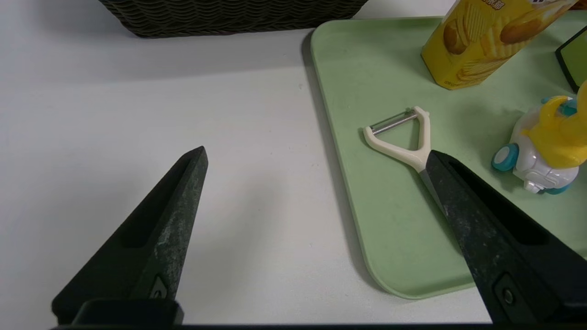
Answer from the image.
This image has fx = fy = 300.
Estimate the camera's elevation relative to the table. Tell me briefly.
It's 0.233 metres up.
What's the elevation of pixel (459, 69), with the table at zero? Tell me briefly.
It's 0.032 metres up.
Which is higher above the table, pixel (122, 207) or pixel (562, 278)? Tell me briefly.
It's pixel (562, 278).
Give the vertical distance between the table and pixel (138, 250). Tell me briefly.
Its height is 0.156 metres.
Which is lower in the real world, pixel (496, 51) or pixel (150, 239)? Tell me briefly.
Pixel (496, 51) is lower.
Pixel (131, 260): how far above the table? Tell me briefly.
Its height is 0.157 metres.
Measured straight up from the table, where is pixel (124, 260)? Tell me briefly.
Its height is 0.157 metres.
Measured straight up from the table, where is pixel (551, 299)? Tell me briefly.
It's 0.171 metres up.
